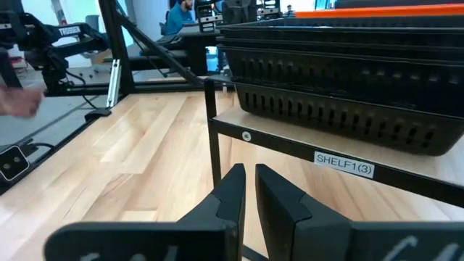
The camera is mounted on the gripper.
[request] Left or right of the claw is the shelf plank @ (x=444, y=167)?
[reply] Right
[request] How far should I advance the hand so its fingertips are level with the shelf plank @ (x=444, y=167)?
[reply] 0.015 m
